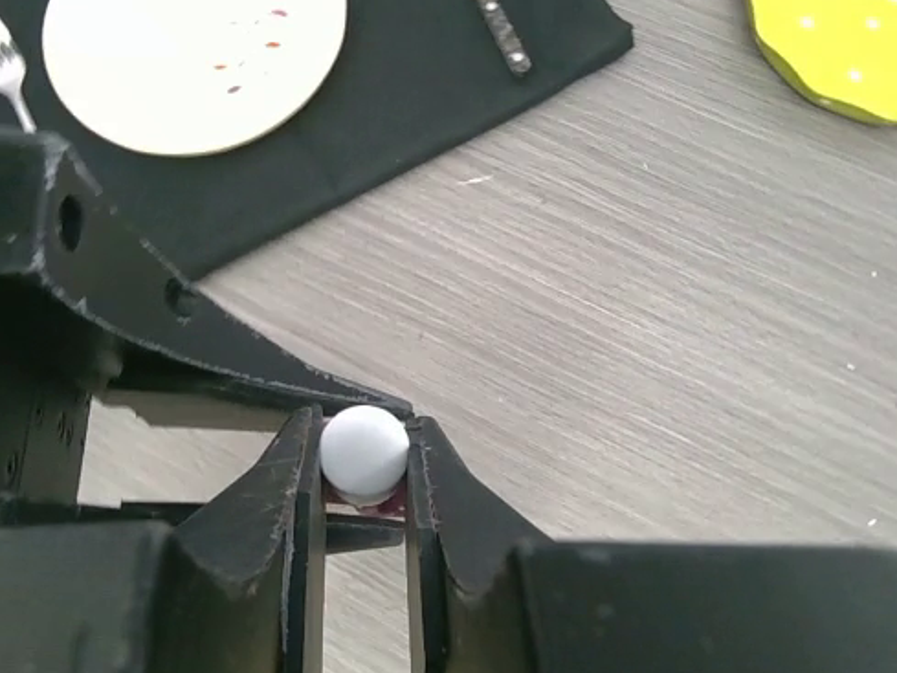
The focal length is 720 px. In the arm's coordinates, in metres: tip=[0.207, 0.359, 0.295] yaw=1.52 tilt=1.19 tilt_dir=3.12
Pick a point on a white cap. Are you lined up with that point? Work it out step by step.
White cap: pixel (364, 441)
Spot straight below the gripper: (370, 436)
Error right in the image ≈ 0.001 m
Error up in the image ≈ -0.007 m
Image right, in the arm's axes = (cos(yaw), sin(yaw)) = (cos(1.52), sin(1.52)) = (0.051, 0.999)
Image up, in the arm's axes = (-sin(yaw), cos(yaw)) = (-0.999, 0.051)
Move = error right · image right + error up · image up = 0.001 · (0.051, 0.999) + (-0.007) · (-0.999, 0.051) = (0.007, 0.001) m
New position = tip + move = (0.207, 0.359) + (0.007, 0.001) = (0.214, 0.360) m
Length of the move = √(0.007² + 0.001²) = 0.007 m
Lined up (within 0.02 m)? 0.007 < 0.02, so yes
